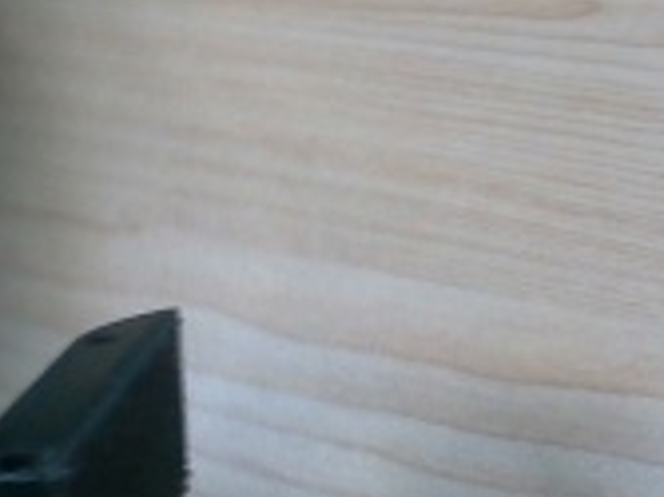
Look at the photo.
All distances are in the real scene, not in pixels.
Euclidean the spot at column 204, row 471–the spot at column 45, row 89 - 4 inches.
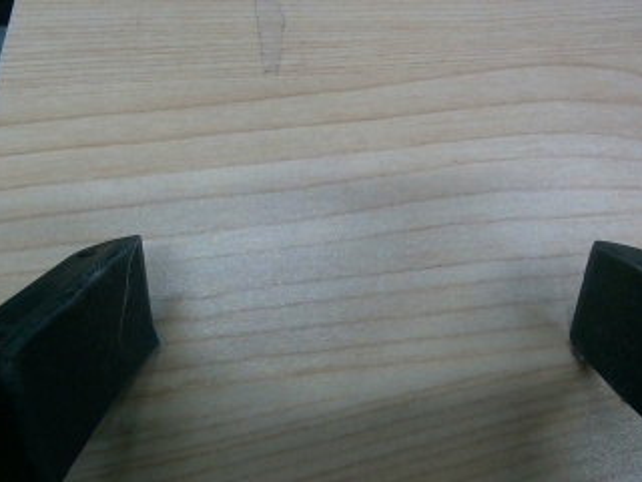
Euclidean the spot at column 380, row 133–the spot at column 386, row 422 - 3 inches.
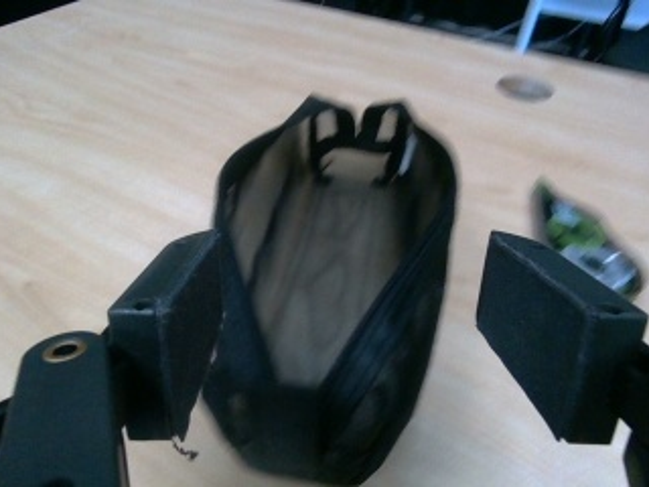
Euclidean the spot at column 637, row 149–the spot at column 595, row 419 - 14 inches.
